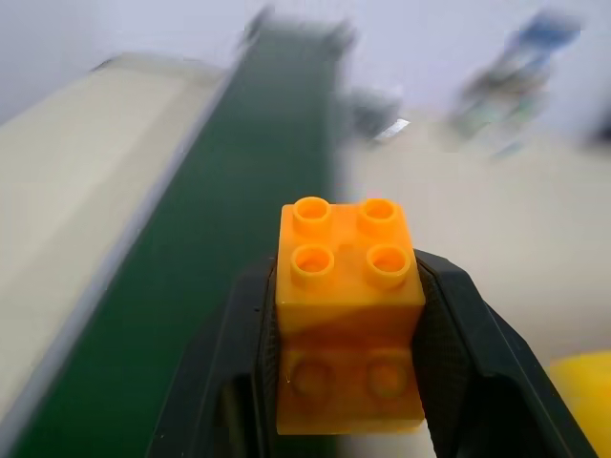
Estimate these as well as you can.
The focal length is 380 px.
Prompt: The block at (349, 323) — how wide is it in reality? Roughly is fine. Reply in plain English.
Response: That'd be about 3 centimeters.

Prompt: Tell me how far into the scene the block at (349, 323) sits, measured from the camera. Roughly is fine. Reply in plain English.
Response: 8 centimeters.

